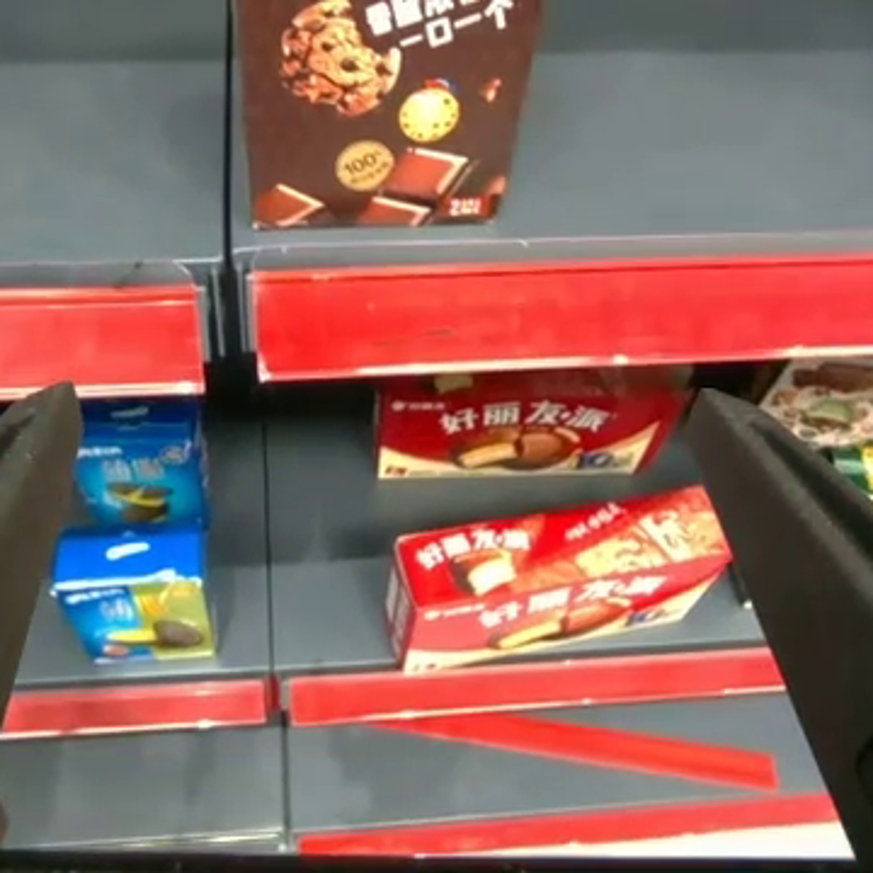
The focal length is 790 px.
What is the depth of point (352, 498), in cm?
70.9
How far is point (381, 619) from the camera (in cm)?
64.2
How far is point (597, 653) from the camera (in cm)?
62.3
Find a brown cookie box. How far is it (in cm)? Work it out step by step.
Pixel: (381, 103)
Edges: (246, 115), (520, 115)
Apparent size = 520 - 246 = 274 px
Physical size ≈ 8.9 cm
Distance = focal length · physical size / apparent size = 790 · 8.9 / 274 = 25.7 cm
